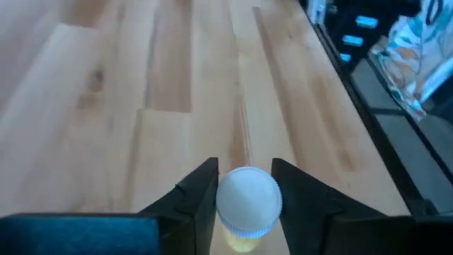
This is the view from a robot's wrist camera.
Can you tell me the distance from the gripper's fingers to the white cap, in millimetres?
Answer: Around 23 mm, I'd say.
